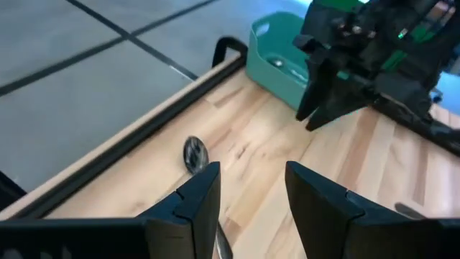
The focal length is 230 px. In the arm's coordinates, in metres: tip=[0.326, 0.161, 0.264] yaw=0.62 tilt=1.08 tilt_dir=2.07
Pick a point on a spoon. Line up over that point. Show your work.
Spoon: pixel (195, 152)
Going straight down, the gripper lands: below the image
Offset right in the image ~ -0.023 m
Offset up in the image ~ 0.174 m
Image right, in the arm's axes = (cos(yaw), sin(yaw)) = (cos(0.62), sin(0.62)) = (0.814, 0.581)
Image up, in the arm's axes = (-sin(yaw), cos(yaw)) = (-0.581, 0.814)
Move = offset right * image right + offset up * image up = -0.023 * (0.814, 0.581) + 0.174 * (-0.581, 0.814) = (-0.120, 0.128) m
Goal = tip + move = (0.326, 0.161) + (-0.120, 0.128) = (0.206, 0.289) m
Length of the move = sqrt((-0.120)**2 + 0.128**2) = 0.175 m
Lined up already (within 0.02 m)? 0.175 >= 0.02, so no
